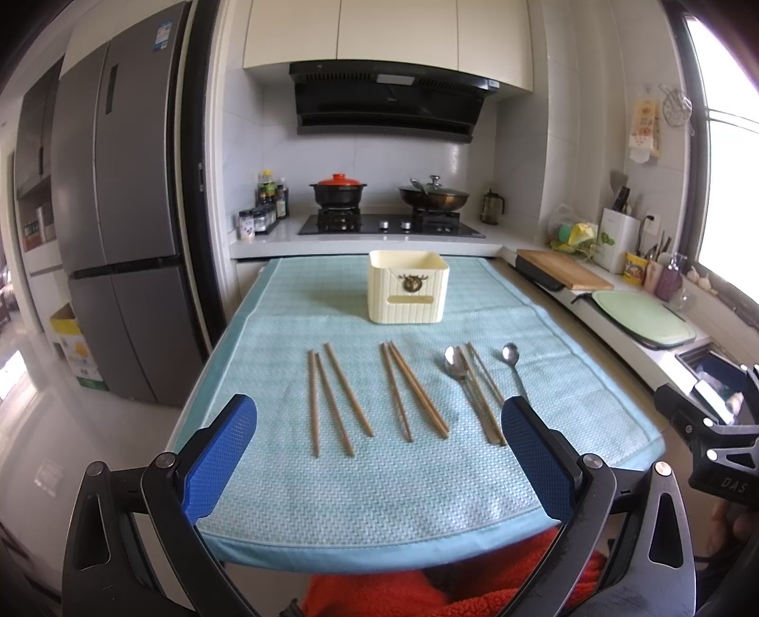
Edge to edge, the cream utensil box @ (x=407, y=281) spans 160 mm.
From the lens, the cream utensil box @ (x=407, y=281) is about 575 mm away.
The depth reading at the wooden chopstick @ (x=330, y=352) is 525 mm.
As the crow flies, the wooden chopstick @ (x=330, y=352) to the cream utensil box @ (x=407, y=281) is 202 mm.
